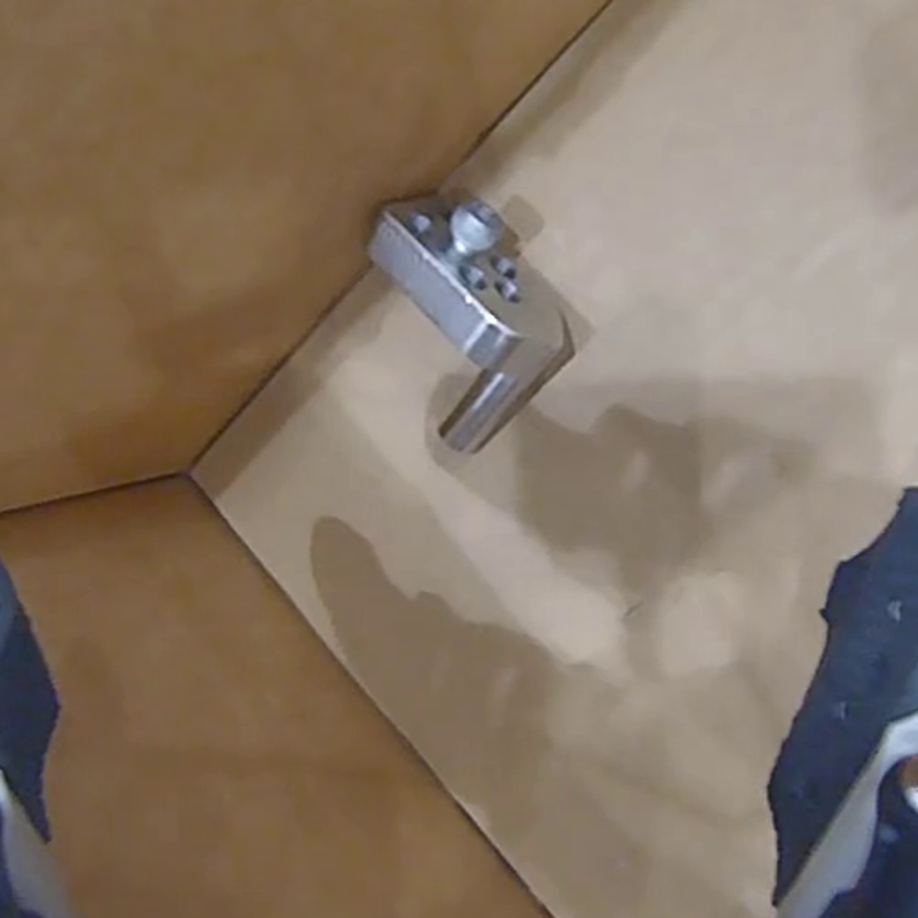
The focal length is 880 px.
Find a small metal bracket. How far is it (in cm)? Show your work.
Location: (448, 255)
Edges: (432, 197), (517, 411)
Span in the image = √((517 − 432)² + (411 − 197)²) = 230 px
Actual span ≈ 4.7 cm
Depth = focal length × actual span ÷ span in the image = 880 × 4.7 ÷ 230 = 18.0 cm
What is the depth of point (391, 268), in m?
0.174
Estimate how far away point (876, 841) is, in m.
0.076
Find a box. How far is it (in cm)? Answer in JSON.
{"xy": [887, 142], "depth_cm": 15.8}
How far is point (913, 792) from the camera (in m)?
0.076
